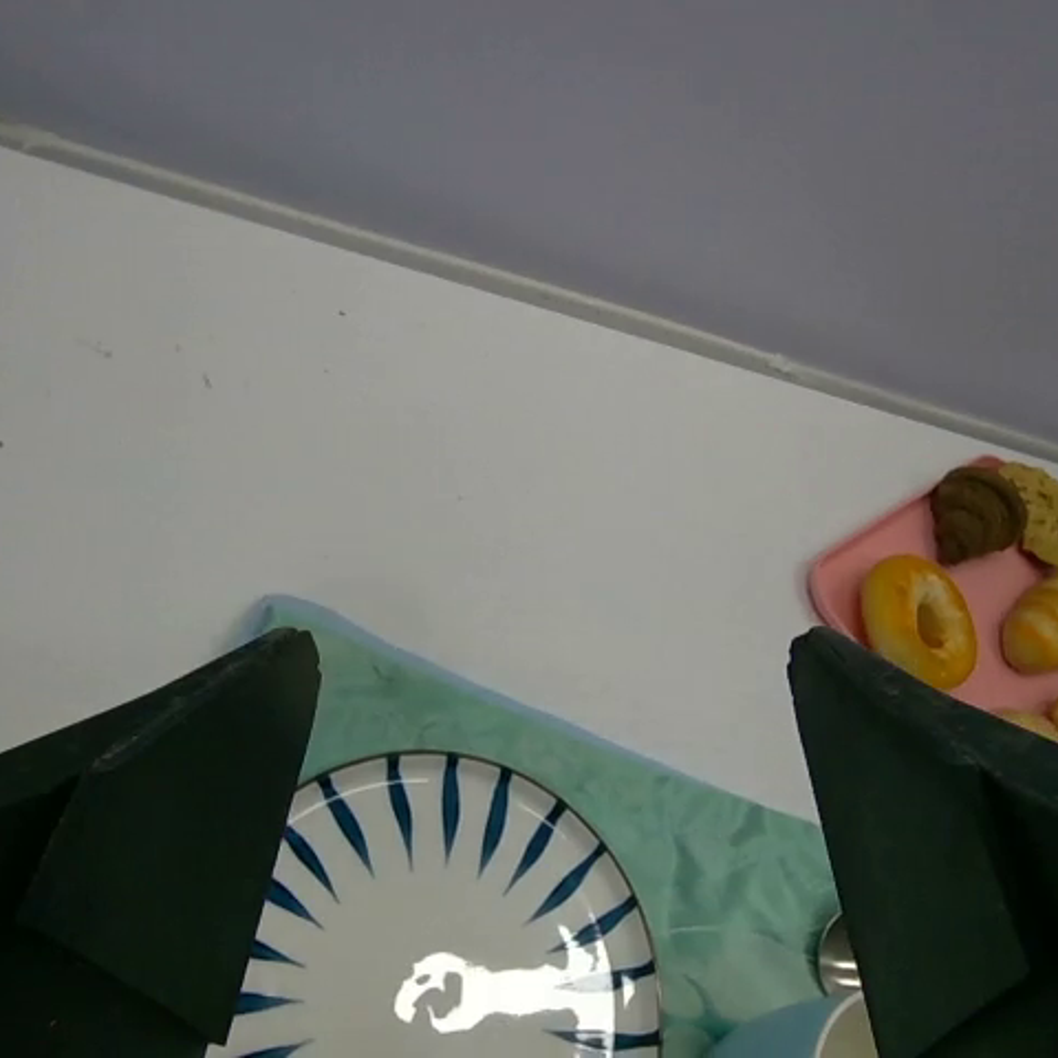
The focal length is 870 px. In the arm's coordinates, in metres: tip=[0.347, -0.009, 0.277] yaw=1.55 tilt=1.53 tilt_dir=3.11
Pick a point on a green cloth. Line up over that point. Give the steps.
Green cloth: pixel (728, 871)
Where the gripper would land: (315, 939)
Offset right in the image ~ 0.193 m
Offset up in the image ~ 0.048 m
Image right, in the arm's axes = (cos(yaw), sin(yaw)) = (cos(1.55), sin(1.55)) = (0.021, 1.000)
Image up, in the arm's axes = (-sin(yaw), cos(yaw)) = (-1.000, 0.021)
Move = offset right * image right + offset up * image up = 0.193 * (0.021, 1.000) + 0.048 * (-1.000, 0.021) = (-0.044, 0.194) m
New position = tip + move = (0.347, -0.009) + (-0.044, 0.194) = (0.303, 0.185) m
Distance to move = sqrt((-0.044)**2 + 0.194**2) = 0.199 m
Lined up before moving (within 0.02 m)? 0.199 >= 0.02, so no
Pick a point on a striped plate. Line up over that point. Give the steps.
Striped plate: pixel (450, 913)
Where the gripper would land: (315, 939)
Offset right in the image ~ 0.055 m
Offset up in the image ~ 0.015 m
Image right, in the arm's axes = (cos(yaw), sin(yaw)) = (cos(1.55), sin(1.55)) = (0.021, 1.000)
Image up, in the arm's axes = (-sin(yaw), cos(yaw)) = (-1.000, 0.021)
Move = offset right * image right + offset up * image up = 0.055 * (0.021, 1.000) + 0.015 * (-1.000, 0.021) = (-0.014, 0.055) m
New position = tip + move = (0.347, -0.009) + (-0.014, 0.055) = (0.333, 0.046) m
Distance to move = sqrt((-0.014)**2 + 0.055**2) = 0.057 m
Lined up before moving (within 0.02 m)? 0.057 >= 0.02, so no
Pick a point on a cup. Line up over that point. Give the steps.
Cup: pixel (827, 1026)
Where the gripper would land: (315, 939)
Offset right in the image ~ 0.172 m
Offset up in the image ~ -0.032 m
Image right, in the arm's axes = (cos(yaw), sin(yaw)) = (cos(1.55), sin(1.55)) = (0.021, 1.000)
Image up, in the arm's axes = (-sin(yaw), cos(yaw)) = (-1.000, 0.021)
Move = offset right * image right + offset up * image up = 0.172 * (0.021, 1.000) + (-0.032) * (-1.000, 0.021) = (0.036, 0.171) m
New position = tip + move = (0.347, -0.009) + (0.036, 0.171) = (0.383, 0.162) m
Distance to move = sqrt(0.036**2 + 0.171**2) = 0.175 m
Lined up before moving (within 0.02 m)? 0.175 >= 0.02, so no
